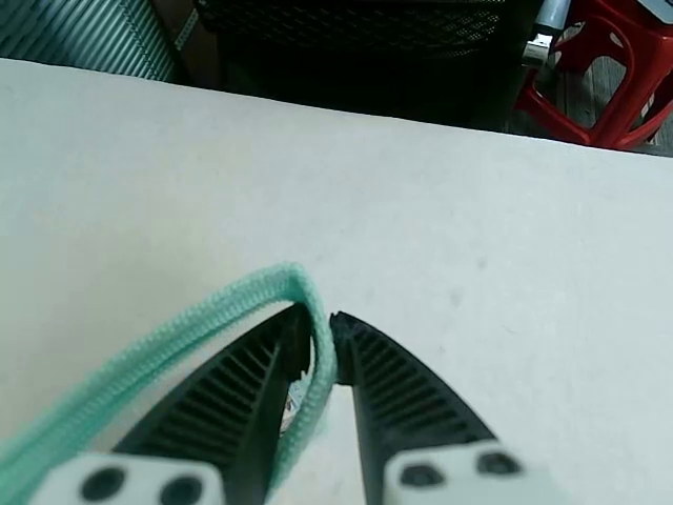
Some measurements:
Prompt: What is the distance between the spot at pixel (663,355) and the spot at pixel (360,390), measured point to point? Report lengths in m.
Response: 0.253 metres

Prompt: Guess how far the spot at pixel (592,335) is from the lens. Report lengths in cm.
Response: 28.0 centimetres

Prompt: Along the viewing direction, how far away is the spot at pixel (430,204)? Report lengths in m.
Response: 0.302 metres

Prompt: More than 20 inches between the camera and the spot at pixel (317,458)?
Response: No

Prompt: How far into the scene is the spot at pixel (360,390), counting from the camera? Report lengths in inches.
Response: 4.2 inches

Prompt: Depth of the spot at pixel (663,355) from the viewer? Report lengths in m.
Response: 0.276 metres

